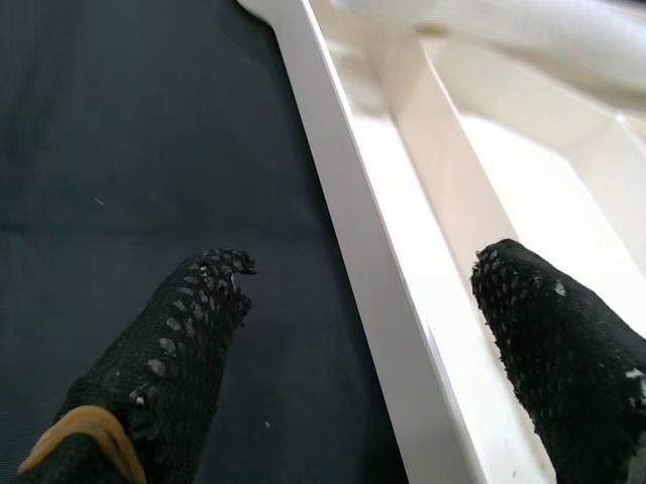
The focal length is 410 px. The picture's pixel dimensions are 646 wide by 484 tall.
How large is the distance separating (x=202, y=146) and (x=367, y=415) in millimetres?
115

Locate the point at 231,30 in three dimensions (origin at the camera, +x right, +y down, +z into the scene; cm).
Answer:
(-4.6, -10.4, 19.7)

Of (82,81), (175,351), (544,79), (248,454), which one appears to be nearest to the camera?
(175,351)

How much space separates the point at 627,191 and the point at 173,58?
24.9 cm

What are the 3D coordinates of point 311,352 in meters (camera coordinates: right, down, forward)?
(-0.004, 0.036, 0.131)

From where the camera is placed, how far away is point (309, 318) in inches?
5.39

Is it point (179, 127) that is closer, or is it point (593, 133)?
point (179, 127)

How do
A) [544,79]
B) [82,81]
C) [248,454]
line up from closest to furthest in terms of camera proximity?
1. [248,454]
2. [82,81]
3. [544,79]

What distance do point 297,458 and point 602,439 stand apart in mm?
82

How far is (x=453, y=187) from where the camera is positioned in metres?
0.174

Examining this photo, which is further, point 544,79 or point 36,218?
point 544,79

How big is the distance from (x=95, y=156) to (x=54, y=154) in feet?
0.040

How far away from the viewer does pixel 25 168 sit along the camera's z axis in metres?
0.130

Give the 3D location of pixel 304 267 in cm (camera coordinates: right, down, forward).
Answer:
(-0.7, 1.0, 14.6)

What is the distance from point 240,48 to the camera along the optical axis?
193mm

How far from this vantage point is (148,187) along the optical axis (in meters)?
0.142

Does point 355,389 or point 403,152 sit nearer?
point 355,389

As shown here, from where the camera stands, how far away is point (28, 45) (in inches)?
6.03

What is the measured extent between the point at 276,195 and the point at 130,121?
0.062 metres

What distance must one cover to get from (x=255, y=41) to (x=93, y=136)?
0.314 ft

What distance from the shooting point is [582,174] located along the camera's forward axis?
0.800ft

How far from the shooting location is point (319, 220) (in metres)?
0.159

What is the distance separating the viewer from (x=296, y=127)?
0.180 meters
